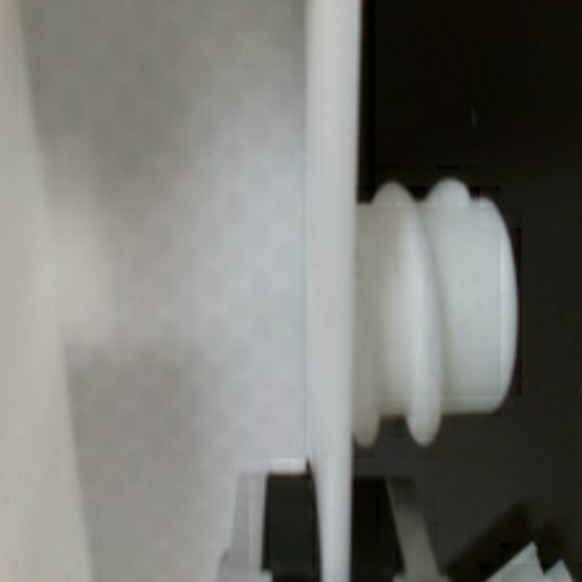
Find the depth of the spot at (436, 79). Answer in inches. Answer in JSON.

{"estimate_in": 3.6}

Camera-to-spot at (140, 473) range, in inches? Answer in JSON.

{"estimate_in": 4.6}

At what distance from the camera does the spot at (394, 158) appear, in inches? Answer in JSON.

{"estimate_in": 3.7}

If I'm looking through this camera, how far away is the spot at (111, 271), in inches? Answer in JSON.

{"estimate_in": 4.2}

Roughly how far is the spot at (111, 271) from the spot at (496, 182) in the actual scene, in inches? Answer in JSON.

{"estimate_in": 3.8}

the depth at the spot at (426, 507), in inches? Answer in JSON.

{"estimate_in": 4.5}

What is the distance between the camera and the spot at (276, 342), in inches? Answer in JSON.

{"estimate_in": 4.3}

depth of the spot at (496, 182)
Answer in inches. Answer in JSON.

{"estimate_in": 3.8}

